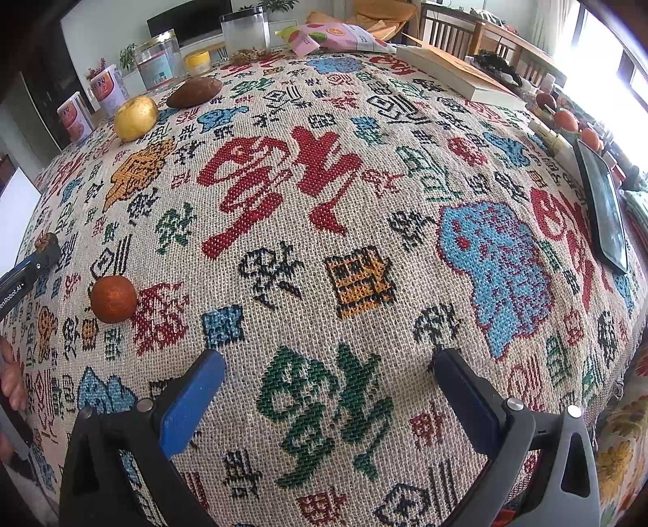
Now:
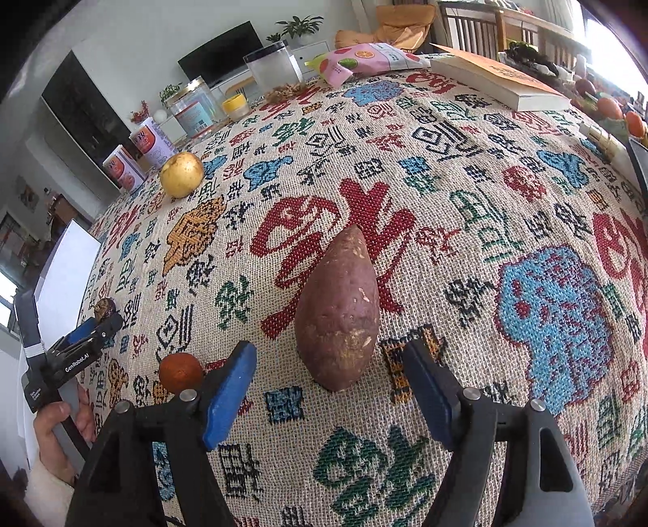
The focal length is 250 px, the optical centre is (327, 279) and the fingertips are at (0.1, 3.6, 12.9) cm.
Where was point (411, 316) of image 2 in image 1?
[355, 237]
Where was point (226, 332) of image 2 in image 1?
[164, 256]
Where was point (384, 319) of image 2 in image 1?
[328, 238]
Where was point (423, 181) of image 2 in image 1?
[372, 136]
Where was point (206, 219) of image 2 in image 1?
[154, 158]
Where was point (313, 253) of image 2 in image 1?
[261, 182]
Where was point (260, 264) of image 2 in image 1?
[205, 192]
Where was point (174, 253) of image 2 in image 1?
[117, 189]
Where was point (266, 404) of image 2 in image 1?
[203, 327]
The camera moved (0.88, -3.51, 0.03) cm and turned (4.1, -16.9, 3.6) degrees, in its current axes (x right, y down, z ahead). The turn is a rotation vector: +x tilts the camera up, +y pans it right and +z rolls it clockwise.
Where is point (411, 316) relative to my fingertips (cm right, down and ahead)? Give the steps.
In image 1: (355, 237)
Lens distortion: small
With the camera's turn undone = (355, 237) rotated by (-4.1, 16.9, -3.6) degrees = (431, 249)
Parallax in y = 249 - 316 = -67 px
Pixels from centre = 249 - 279 = -30 px
Depth = (focal length * move down - pixels from centre * move ahead) / parallax = (250 * (-3.51) - (-30) * 0.03) / (-67) = (-877.5 - (-0.9)) / (-67) = -876.6 / (-67) = 13.1 cm
Right of the camera ≈ 4.6 cm
Down from the camera ≈ 2.0 cm
Offset = (right, down, depth) - fingertips = (4.6, 2.0, 13.1) - (0.1, 3.6, 12.9) = (4.5, -1.6, 0.2) cm
Would closing now pinch that exact spot? maybe
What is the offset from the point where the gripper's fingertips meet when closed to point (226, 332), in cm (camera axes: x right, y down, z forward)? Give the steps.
In image 1: (164, 256)
Lens distortion: too large to triangulate
Depth by eye ≈ 15.8 cm
Right of the camera ≈ -6.9 cm
Down from the camera ≈ 3.6 cm
Offset = (right, down, depth) - fingertips = (-6.9, 3.6, 15.8) - (0.1, 3.6, 12.9) = (-7.0, 0.0, 2.9) cm
Would closing now pinch that exact spot? no
